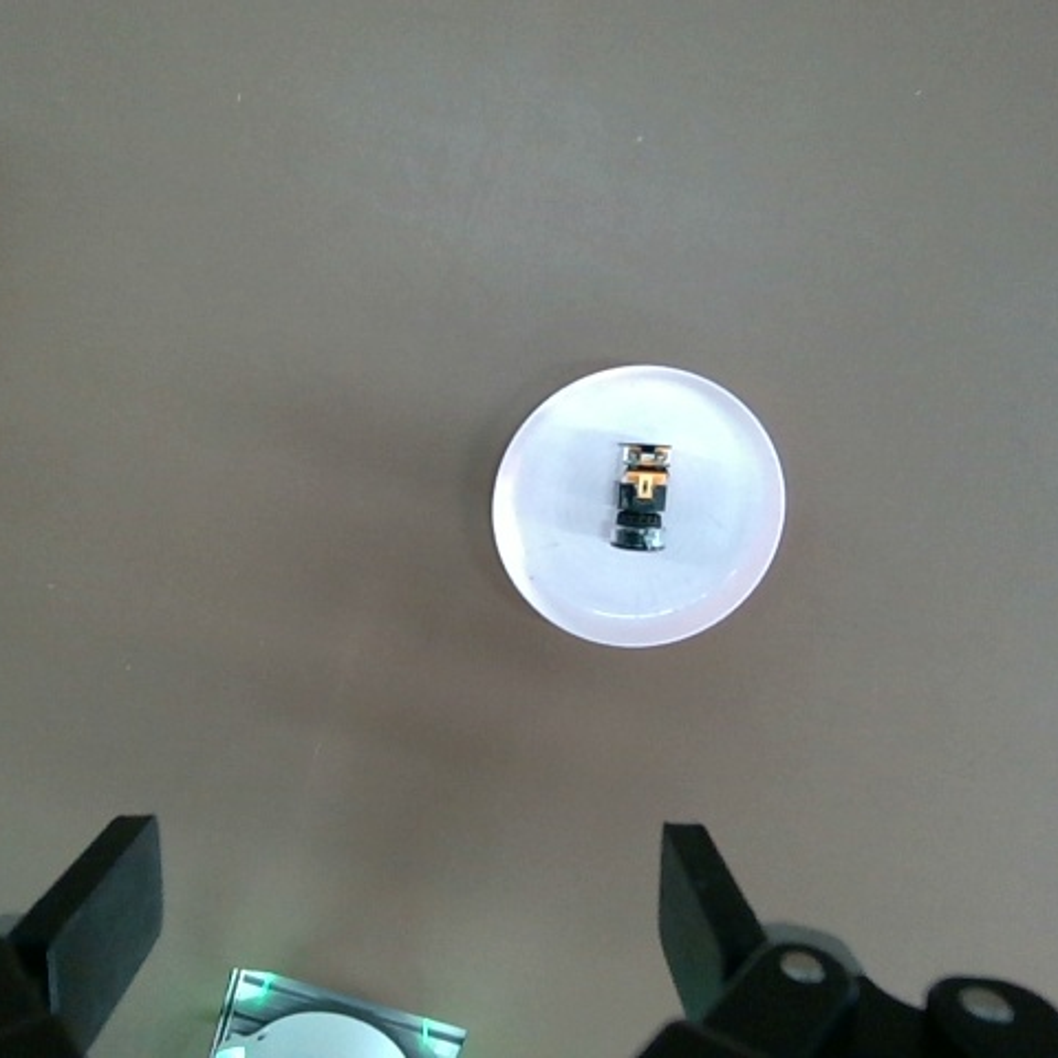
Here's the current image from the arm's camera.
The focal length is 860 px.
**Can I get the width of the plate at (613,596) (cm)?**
Maybe 18.6 centimetres.

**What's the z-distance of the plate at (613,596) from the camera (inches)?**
I'd estimate 22.7 inches.

